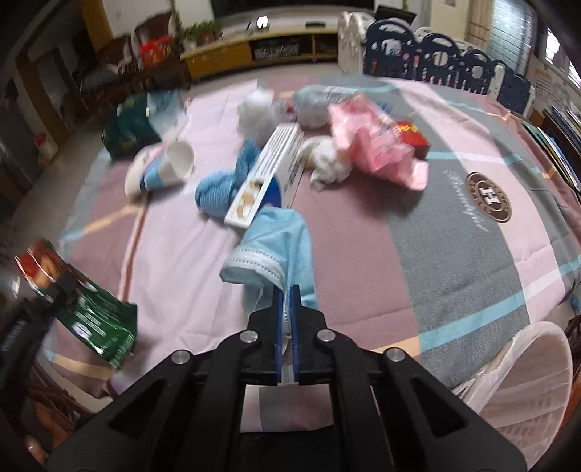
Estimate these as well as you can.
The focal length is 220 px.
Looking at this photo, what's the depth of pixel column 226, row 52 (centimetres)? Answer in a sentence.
Pixel column 226, row 52 lies at roughly 147.1 centimeters from the camera.
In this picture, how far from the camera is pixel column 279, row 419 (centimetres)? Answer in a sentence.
The image puts pixel column 279, row 419 at a depth of 11.9 centimeters.
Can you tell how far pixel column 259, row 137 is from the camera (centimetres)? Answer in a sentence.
Pixel column 259, row 137 lies at roughly 24.5 centimeters from the camera.
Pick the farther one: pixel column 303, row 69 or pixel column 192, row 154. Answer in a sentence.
Between pixel column 303, row 69 and pixel column 192, row 154, the one lying at greater depth is pixel column 303, row 69.
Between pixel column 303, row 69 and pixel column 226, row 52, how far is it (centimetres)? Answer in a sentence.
The actual distance between pixel column 226, row 52 and pixel column 303, row 69 is close to 74.6 centimeters.
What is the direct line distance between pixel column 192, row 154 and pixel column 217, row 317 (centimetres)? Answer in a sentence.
The distance separating pixel column 192, row 154 and pixel column 217, row 317 is roughly 20.1 centimeters.
